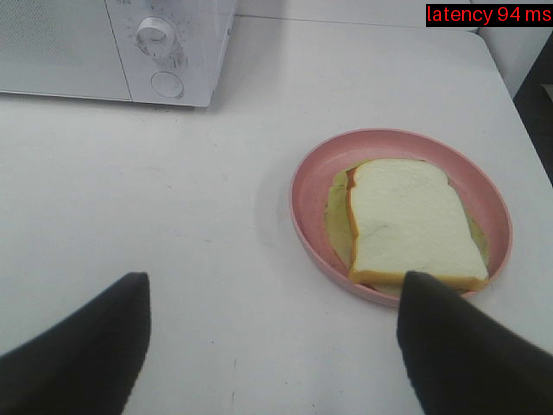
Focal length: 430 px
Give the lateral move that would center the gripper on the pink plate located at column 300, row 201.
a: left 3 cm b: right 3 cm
b: right 3 cm
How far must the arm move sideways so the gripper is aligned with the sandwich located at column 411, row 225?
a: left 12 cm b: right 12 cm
b: right 12 cm
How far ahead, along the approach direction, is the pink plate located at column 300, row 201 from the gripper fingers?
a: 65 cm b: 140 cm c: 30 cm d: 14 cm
c: 30 cm
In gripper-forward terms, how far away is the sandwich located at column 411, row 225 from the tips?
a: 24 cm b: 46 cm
a: 24 cm
